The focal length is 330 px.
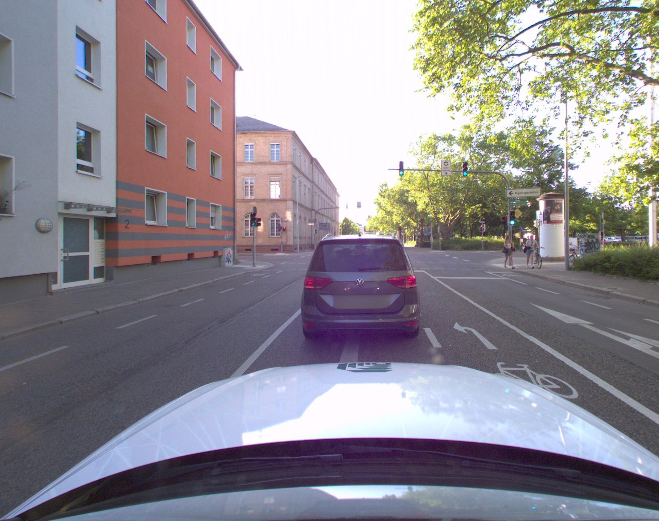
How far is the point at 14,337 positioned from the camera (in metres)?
6.19

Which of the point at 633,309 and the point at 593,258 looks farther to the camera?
the point at 593,258

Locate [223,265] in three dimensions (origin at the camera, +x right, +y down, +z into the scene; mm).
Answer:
(-5934, 214, 19470)

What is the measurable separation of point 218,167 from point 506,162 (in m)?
31.7

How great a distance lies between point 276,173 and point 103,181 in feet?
90.2

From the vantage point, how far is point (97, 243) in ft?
37.5

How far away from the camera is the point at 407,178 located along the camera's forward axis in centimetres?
3952

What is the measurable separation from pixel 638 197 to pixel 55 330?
19963mm

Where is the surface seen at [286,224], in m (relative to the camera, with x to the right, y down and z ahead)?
(-4.69, -4.04, 37.74)

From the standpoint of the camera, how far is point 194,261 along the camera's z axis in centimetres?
1679

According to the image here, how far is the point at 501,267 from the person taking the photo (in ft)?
55.9

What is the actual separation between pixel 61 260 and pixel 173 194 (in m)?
5.29

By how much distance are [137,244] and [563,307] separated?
44.0 feet

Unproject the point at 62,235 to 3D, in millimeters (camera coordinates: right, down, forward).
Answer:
(-7588, -730, 10213)

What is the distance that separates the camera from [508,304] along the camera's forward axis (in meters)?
7.45

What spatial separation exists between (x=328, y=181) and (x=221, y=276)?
55.4 meters

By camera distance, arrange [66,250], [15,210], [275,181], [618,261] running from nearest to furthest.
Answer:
[15,210] < [66,250] < [618,261] < [275,181]

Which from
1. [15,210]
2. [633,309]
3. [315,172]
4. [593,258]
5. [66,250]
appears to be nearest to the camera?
[633,309]

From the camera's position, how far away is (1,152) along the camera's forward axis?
26.6 ft

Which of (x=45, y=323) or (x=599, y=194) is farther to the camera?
(x=599, y=194)

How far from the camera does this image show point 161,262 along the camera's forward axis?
14253 millimetres

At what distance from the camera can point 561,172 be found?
1391 inches
